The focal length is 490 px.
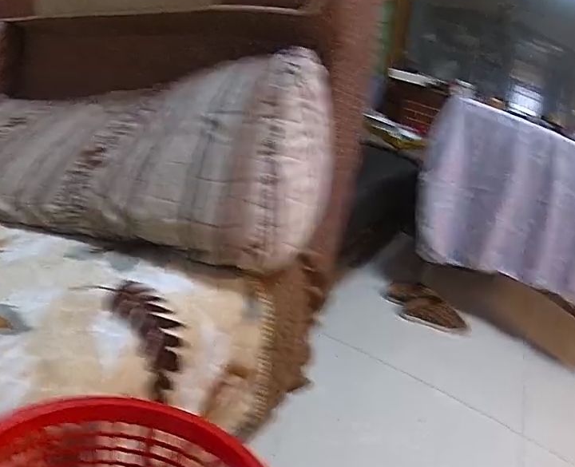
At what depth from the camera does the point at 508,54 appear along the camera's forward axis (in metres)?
2.94

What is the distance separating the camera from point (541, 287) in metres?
1.62

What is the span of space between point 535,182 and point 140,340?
1.57 meters

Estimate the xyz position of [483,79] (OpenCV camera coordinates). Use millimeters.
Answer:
(1358, -1093, 3026)

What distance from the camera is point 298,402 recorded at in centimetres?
104.4

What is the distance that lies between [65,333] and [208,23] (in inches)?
20.73

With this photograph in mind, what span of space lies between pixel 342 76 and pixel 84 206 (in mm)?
402

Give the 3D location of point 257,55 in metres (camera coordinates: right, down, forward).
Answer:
(-0.028, -0.264, 0.694)

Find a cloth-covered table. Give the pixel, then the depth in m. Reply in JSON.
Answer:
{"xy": [552, 221], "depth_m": 1.562}

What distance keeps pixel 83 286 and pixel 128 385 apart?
0.13 m

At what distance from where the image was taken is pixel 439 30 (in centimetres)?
307.6

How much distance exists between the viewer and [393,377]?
1.25 meters

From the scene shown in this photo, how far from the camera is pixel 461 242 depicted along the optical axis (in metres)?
1.74

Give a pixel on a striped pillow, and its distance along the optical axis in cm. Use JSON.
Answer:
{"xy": [176, 174], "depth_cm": 54.5}

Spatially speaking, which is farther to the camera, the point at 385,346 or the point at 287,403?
the point at 385,346

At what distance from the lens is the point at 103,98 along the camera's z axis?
2.617 feet

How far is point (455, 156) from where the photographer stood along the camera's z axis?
167.1 centimetres

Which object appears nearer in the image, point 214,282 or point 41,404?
point 41,404
